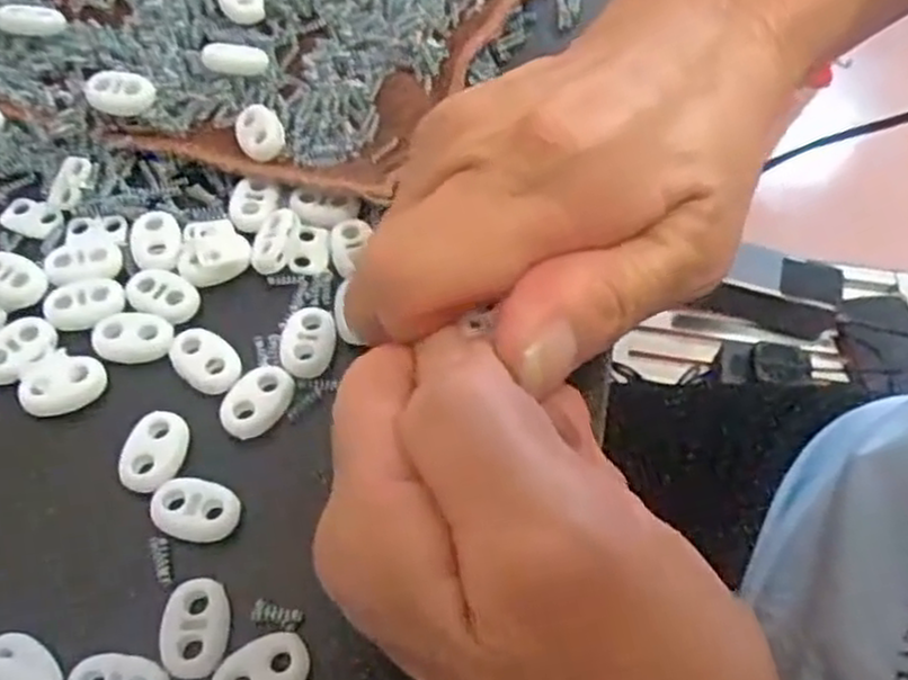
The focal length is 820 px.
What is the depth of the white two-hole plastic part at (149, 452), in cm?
22.0
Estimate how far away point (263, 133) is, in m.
0.273
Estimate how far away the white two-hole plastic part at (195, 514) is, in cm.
21.1
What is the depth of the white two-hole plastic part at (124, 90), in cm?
28.1
